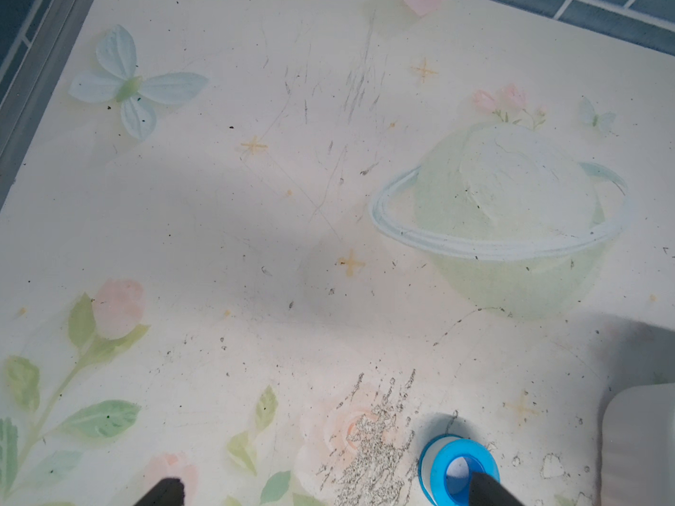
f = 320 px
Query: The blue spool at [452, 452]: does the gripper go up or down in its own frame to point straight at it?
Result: down
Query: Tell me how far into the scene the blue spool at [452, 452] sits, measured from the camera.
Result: 24.0 cm
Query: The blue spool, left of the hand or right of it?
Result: right
